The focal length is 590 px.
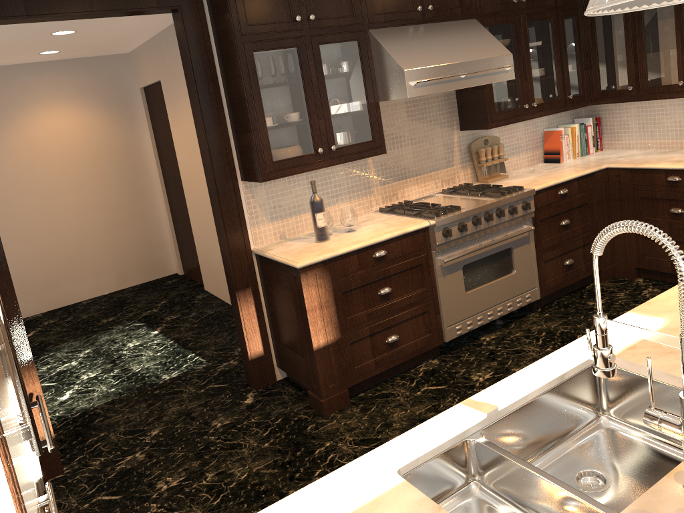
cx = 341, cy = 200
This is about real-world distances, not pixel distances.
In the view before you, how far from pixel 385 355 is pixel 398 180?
4.28 feet

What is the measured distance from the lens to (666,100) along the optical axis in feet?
15.3

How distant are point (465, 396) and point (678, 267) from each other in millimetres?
2471

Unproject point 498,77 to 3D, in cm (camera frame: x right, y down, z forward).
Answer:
(104, -82, 391)

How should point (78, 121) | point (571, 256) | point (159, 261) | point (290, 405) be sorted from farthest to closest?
point (159, 261) → point (78, 121) → point (571, 256) → point (290, 405)

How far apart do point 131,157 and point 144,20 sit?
91.0 inches

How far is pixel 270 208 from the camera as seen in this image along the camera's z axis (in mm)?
3755

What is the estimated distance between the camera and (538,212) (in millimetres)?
4192

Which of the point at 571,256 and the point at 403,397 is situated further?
the point at 571,256

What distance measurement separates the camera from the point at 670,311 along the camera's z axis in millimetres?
1899

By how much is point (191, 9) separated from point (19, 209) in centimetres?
388

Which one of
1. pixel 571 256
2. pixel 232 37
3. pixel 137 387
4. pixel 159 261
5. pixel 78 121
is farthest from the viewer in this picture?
pixel 159 261

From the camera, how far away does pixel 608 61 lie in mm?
4694

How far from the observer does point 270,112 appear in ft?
11.1

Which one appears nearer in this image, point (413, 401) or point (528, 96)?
point (413, 401)

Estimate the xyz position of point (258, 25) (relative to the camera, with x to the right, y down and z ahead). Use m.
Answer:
(-0.47, -0.99, 3.31)

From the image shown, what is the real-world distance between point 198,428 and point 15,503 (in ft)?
7.87

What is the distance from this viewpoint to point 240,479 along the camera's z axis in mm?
2893

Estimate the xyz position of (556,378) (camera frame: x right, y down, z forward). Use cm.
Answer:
(60, 49, 164)

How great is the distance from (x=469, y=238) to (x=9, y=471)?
304 cm

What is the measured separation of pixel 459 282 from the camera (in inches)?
150

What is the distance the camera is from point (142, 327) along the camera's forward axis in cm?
533

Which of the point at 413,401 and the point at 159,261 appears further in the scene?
the point at 159,261
